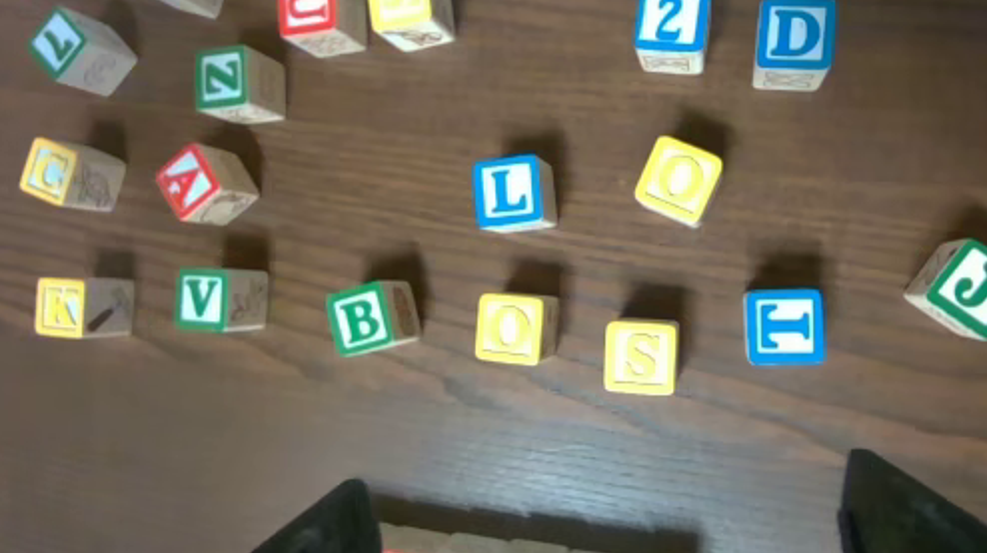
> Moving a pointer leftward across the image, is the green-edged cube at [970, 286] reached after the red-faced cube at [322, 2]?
no
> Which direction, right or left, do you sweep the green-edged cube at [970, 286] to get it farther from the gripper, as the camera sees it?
right
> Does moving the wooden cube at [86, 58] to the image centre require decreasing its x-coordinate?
no
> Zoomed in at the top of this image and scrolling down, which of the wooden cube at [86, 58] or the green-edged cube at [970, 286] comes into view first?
the wooden cube
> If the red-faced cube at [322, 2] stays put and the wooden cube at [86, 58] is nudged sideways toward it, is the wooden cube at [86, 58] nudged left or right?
right
